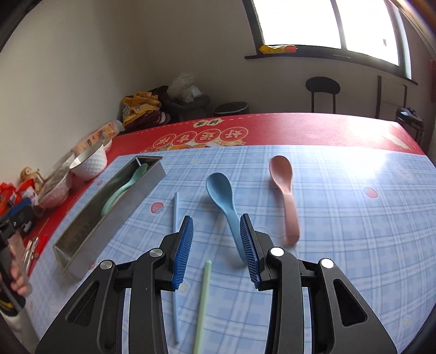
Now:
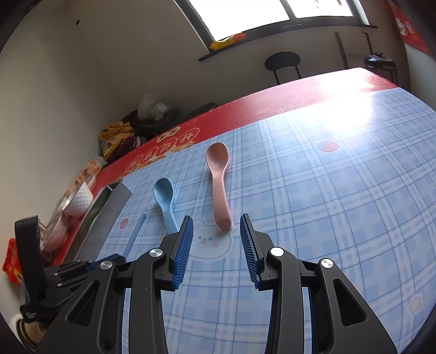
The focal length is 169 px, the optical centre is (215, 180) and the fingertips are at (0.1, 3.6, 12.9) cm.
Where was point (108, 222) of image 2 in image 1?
[135, 201]
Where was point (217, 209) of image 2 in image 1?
[289, 224]
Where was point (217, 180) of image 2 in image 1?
[287, 195]
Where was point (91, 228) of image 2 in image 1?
[115, 203]
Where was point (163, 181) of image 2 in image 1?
[219, 176]
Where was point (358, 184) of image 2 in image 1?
[387, 230]
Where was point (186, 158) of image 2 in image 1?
[238, 157]
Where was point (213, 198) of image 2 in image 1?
[284, 212]
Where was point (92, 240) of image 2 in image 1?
[113, 217]
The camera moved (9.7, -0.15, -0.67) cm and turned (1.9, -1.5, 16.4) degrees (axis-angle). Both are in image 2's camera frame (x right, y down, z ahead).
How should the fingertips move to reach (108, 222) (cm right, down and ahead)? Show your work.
Same point in image 1: (135, 201)
Lens distortion: too large to triangulate
Depth by eye ≈ 28.2 cm
Right of the camera ≈ -21.3 cm
Down from the camera ≈ 8.4 cm
From the fingertips = (right, down, depth) − fingertips = (-21.3, 8.4, 28.2) − (0.1, 3.6, 12.9) = (-21.4, 4.8, 15.3) cm
Is that point where the fingertips would close? no
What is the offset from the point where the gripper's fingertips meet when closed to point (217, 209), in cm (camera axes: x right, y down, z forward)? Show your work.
Same point in image 1: (289, 224)
Lens distortion: too large to triangulate
Depth by eye ≈ 17.3 cm
Right of the camera = (x − centre x) × depth / focal length = (217 − 215) × 17.3 / 169 = 0.2 cm
Down from the camera = (y − centre y) × depth / focal length = (209 − 180) × 17.3 / 169 = 3.0 cm
From the fingertips = (right, down, depth) − fingertips = (0.2, 3.0, 17.3) − (0.1, 3.6, 12.9) = (0.1, -0.6, 4.4) cm
Is that point where the fingertips would close? no
